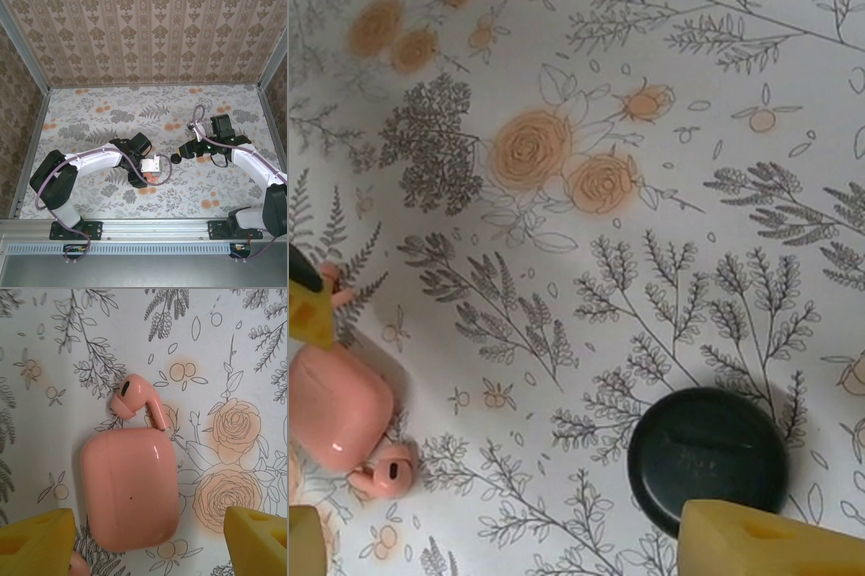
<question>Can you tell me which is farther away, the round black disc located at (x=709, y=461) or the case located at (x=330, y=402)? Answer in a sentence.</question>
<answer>Checking the round black disc located at (x=709, y=461) against the case located at (x=330, y=402), the farther from the camera turns out to be the case.</answer>
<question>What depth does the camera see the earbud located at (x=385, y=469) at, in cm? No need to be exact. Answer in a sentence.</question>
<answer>The depth of the earbud located at (x=385, y=469) is 25cm.</answer>
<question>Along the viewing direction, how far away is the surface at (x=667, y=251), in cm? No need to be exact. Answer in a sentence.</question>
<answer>The camera sees the surface at (x=667, y=251) at a depth of 25cm.</answer>
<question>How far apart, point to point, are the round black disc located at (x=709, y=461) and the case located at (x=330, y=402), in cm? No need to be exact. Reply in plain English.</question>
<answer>Straight-line distance, the round black disc located at (x=709, y=461) to the case located at (x=330, y=402): 16cm.</answer>
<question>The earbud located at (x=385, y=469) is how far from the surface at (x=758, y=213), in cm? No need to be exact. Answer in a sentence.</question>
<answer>Going straight from the surface at (x=758, y=213) to the earbud located at (x=385, y=469) covers 17cm.</answer>
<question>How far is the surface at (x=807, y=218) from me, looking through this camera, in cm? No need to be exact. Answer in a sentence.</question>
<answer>The camera sees the surface at (x=807, y=218) at a depth of 23cm.</answer>
